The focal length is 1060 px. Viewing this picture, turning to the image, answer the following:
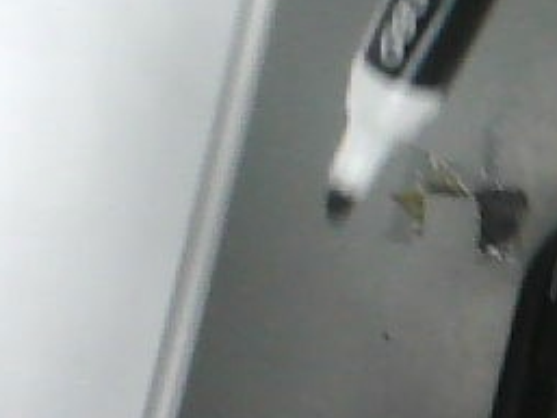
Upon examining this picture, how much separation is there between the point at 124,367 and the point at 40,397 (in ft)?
0.128

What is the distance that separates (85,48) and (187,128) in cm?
5.8

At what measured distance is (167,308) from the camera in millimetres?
411

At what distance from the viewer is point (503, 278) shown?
3.557 feet

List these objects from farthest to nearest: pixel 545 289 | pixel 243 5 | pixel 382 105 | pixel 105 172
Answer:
1. pixel 545 289
2. pixel 243 5
3. pixel 105 172
4. pixel 382 105

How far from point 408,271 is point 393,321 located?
0.176ft

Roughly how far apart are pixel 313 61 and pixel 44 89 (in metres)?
0.787

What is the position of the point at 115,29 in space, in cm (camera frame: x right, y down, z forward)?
(-5.7, -6.3, 37.9)

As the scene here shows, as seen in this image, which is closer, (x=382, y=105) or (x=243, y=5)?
(x=382, y=105)

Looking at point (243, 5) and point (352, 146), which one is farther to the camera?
point (243, 5)

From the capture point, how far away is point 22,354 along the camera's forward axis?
360mm

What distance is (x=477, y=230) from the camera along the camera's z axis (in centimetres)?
109.3

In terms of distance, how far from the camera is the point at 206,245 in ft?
1.385

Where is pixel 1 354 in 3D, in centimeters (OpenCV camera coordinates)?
(-9.3, 4.9, 35.3)

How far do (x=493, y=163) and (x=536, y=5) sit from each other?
175 mm

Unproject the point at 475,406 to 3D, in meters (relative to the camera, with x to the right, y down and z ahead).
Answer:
(0.198, 0.198, 1.062)

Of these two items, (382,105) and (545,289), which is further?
(545,289)

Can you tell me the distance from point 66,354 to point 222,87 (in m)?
0.123

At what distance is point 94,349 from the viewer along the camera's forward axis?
1.263 feet

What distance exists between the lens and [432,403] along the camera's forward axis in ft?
3.498

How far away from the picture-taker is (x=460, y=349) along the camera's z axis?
107.5 centimetres

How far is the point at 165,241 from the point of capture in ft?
1.339

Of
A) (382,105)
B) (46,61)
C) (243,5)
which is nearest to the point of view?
(382,105)
